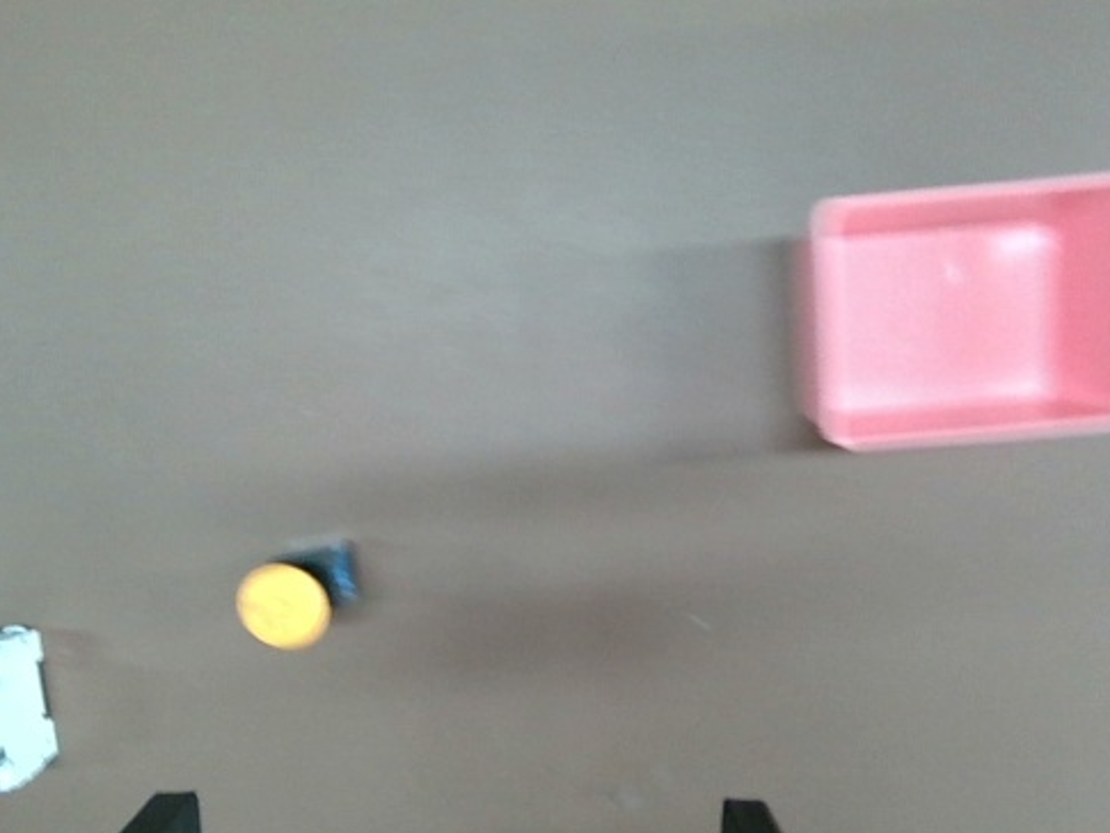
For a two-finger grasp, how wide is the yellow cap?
0.043 metres
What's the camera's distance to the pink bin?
0.455 metres
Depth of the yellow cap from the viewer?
0.401 metres
